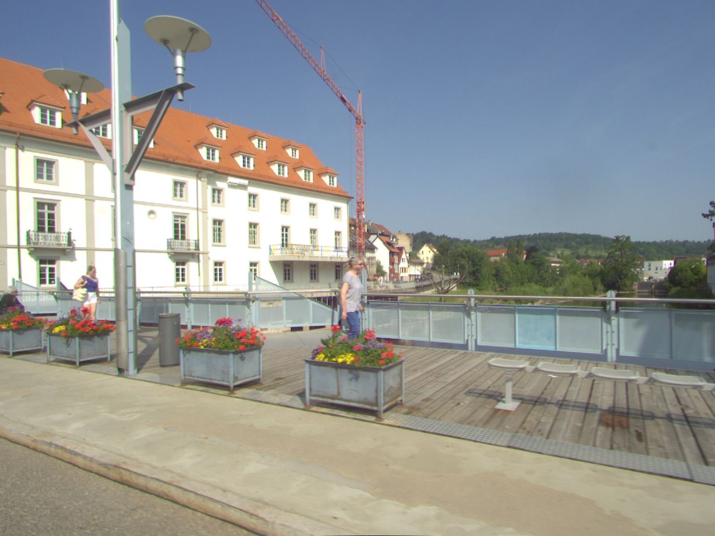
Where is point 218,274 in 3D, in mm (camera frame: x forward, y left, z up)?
(39596, 12360, -543)

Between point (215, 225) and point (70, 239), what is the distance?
37.7 feet

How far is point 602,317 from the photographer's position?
6.83 m

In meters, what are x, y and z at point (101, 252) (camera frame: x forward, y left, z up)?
(32.24, 18.36, 1.06)

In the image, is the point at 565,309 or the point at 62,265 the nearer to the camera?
the point at 565,309

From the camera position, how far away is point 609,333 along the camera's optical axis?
6.77 meters

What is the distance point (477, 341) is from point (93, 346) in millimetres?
6482

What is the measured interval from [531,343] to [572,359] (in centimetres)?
68

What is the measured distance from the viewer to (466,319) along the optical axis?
314 inches

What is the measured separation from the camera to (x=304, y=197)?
154ft

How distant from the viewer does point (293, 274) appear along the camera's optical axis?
4560 cm

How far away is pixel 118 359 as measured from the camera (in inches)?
298

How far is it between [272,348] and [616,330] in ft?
19.7

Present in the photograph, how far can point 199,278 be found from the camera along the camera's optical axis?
123ft

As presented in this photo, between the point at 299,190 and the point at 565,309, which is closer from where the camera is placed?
the point at 565,309

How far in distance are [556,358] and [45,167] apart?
34.3 metres

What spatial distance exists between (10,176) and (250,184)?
18.0 metres

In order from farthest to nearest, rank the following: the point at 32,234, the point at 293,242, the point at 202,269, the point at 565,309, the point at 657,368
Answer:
the point at 293,242
the point at 202,269
the point at 32,234
the point at 565,309
the point at 657,368

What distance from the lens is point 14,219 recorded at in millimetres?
28459

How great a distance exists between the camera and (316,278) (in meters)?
48.1

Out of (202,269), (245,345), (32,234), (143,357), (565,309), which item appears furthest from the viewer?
(202,269)

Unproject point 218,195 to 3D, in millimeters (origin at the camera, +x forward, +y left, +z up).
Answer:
(39815, 12404, 6170)

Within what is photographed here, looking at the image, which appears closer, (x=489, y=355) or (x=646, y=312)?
(x=646, y=312)
